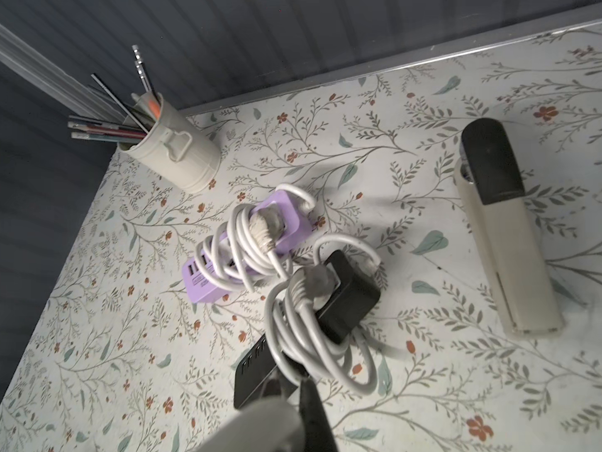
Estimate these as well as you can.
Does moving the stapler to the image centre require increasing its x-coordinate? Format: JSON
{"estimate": "no"}
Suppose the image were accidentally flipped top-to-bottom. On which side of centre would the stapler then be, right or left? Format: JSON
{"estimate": "right"}
